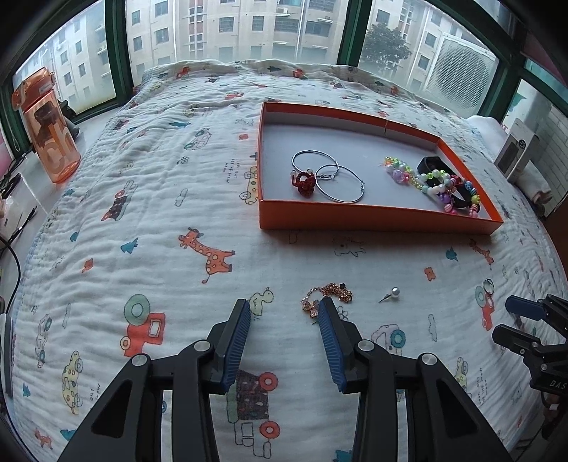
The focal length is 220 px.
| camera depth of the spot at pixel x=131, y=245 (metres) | 0.145 |
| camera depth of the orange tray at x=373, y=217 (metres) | 0.155 |
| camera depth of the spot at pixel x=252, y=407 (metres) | 0.096 |
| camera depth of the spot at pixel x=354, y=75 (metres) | 0.401 |
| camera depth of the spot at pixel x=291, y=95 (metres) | 0.328 |
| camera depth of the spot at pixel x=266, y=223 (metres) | 0.157 |
